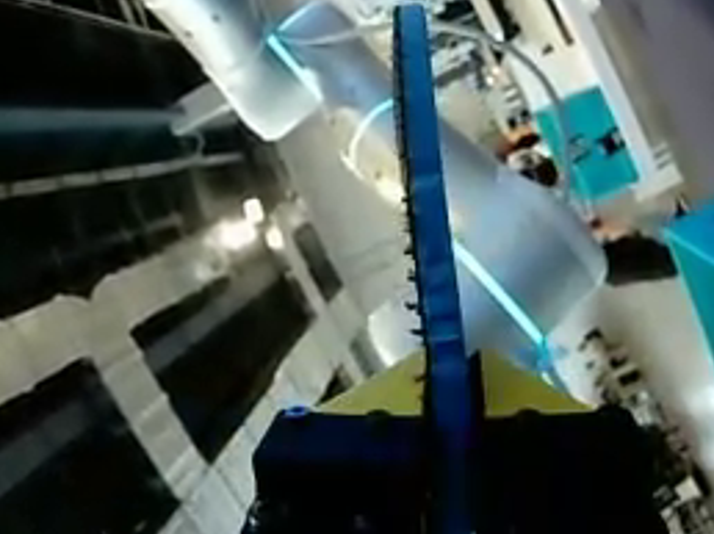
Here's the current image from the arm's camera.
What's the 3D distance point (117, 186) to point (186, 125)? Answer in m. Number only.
1.537
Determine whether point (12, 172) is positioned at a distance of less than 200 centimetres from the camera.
no
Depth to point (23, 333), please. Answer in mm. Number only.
4155
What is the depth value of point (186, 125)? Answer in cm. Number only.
672.4
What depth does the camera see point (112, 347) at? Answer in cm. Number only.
501.2
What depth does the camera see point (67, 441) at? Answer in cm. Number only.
427.4
